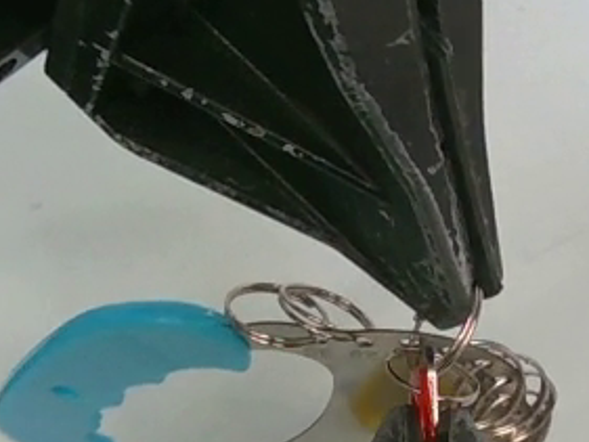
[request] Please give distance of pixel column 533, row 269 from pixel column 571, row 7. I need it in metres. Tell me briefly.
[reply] Measured in 3D, the distance from pixel column 533, row 269 to pixel column 571, row 7 is 0.261 m.
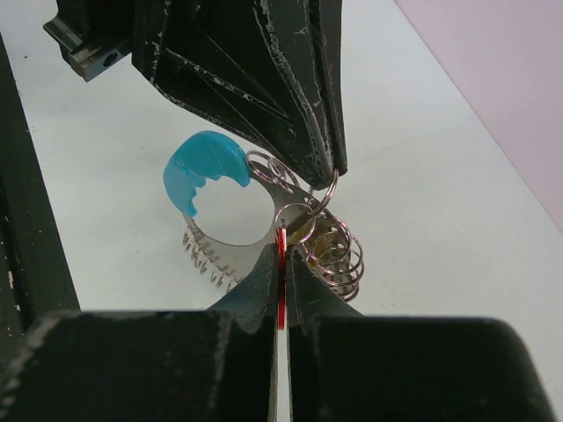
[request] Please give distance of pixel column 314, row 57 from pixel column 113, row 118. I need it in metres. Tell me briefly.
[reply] Measured in 3D, the distance from pixel column 314, row 57 to pixel column 113, row 118 is 0.336 m.
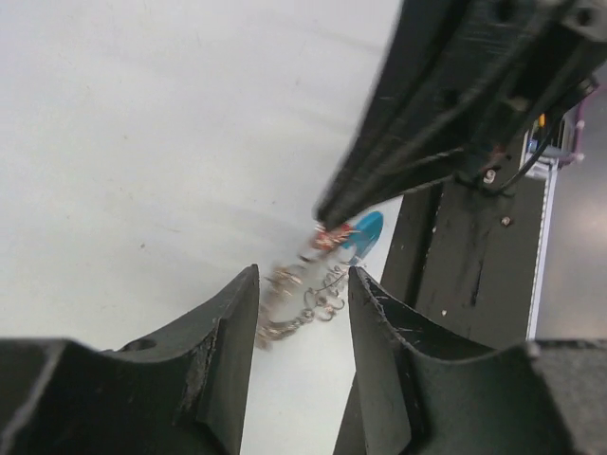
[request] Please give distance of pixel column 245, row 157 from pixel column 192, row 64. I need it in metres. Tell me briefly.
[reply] Measured in 3D, the distance from pixel column 245, row 157 to pixel column 192, row 64 is 0.150 m.
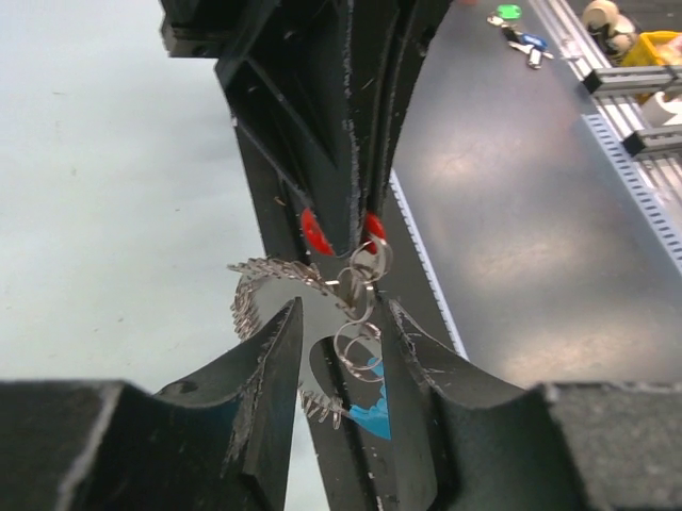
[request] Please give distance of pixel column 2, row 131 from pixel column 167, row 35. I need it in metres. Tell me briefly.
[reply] Measured in 3D, the distance from pixel column 2, row 131 to pixel column 167, row 35 is 0.393 m.
